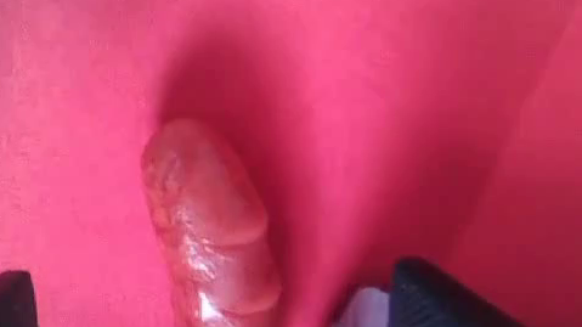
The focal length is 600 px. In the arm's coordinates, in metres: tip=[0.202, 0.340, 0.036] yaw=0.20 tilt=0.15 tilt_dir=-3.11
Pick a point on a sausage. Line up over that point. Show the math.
Sausage: at (212, 288)
Going straight down, the gripper lands at: (220, 266)
Error right in the picture: about -0.001 m
Error up in the picture: about -0.006 m
Picture right, in the arm's axes = (cos(yaw), sin(yaw)) = (cos(0.20), sin(0.20)) = (0.980, 0.199)
Picture up, in the arm's axes = (-sin(yaw), cos(yaw)) = (-0.199, 0.980)
Move = error right * picture right + error up * picture up = -0.001 * (0.980, 0.199) + (-0.006) * (-0.199, 0.980) = (0.000, -0.006) m
New position = tip + move = (0.202, 0.340) + (0.000, -0.006) = (0.202, 0.334) m
Length of the move = sqrt(0.000^2 + (-0.006)^2) = 0.006 m
Lined up to begin with (within 0.02 m)? 0.006 < 0.02, so yes
